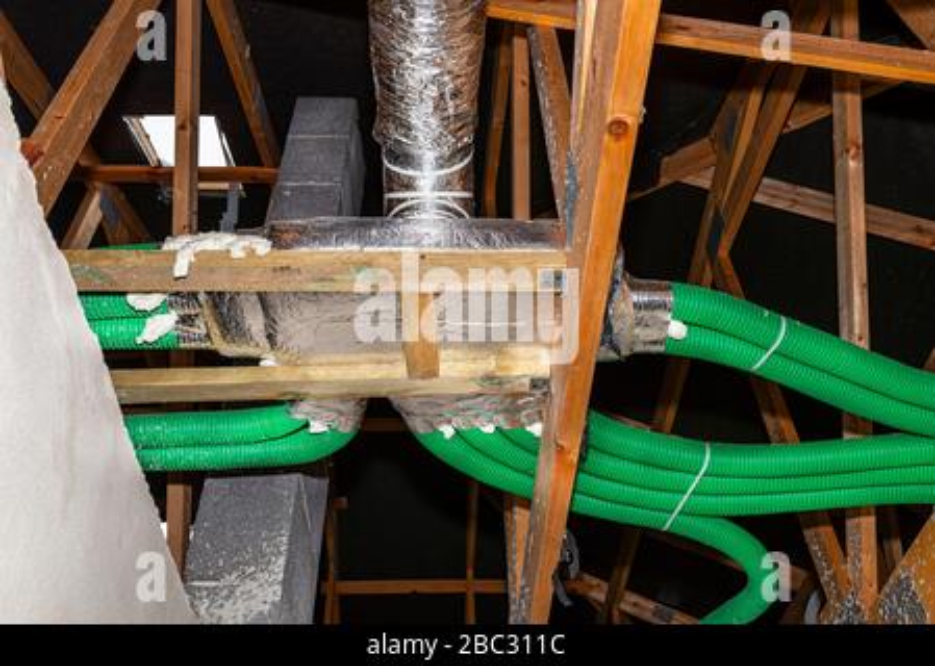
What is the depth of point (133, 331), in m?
1.933
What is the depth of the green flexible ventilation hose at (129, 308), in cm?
193.4
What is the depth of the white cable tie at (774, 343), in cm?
205.1
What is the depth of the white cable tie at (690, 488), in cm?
234.4
